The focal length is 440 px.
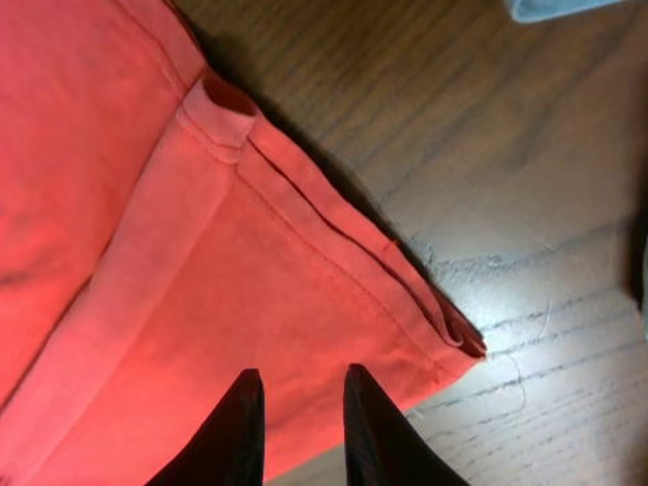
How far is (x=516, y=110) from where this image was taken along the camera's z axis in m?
0.151

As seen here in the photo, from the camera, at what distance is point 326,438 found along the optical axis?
0.220 metres

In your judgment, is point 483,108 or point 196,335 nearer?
point 483,108

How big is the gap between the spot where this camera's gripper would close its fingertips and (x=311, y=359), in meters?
0.110

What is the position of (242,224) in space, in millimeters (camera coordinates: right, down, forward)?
(-34, -8, 183)

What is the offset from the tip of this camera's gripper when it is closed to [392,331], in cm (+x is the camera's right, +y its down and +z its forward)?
(3.4, 0.3, 9.4)

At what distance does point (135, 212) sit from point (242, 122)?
66 mm

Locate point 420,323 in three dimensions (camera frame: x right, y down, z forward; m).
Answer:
(0.039, 0.033, 0.182)

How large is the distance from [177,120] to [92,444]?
0.682ft

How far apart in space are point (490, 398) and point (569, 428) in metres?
0.036

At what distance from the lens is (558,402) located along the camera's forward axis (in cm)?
19.2

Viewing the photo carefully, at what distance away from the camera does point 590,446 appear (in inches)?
7.79

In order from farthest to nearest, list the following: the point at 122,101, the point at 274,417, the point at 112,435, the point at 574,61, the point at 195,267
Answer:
the point at 112,435 → the point at 274,417 → the point at 195,267 → the point at 122,101 → the point at 574,61

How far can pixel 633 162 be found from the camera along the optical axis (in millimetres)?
152

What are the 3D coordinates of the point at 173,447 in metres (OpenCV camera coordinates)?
(-0.085, 0.116, 0.243)

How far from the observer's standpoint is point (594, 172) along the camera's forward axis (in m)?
0.155

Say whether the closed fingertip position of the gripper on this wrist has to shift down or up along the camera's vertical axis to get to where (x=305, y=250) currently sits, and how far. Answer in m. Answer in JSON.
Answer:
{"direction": "up", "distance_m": 0.031}

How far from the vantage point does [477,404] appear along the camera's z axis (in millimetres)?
199

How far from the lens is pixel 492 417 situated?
20.1cm

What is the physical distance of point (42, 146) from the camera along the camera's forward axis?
0.184m

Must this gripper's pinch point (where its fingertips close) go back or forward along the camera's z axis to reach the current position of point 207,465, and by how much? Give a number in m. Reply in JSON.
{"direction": "back", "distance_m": 0.038}

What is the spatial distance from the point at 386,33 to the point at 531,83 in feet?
0.166

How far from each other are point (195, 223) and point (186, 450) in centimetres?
13.4

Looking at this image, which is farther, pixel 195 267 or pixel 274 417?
pixel 274 417

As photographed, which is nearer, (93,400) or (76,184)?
(76,184)

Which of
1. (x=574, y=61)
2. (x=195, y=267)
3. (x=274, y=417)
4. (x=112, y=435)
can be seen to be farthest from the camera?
(x=112, y=435)

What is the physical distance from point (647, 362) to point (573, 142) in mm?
96
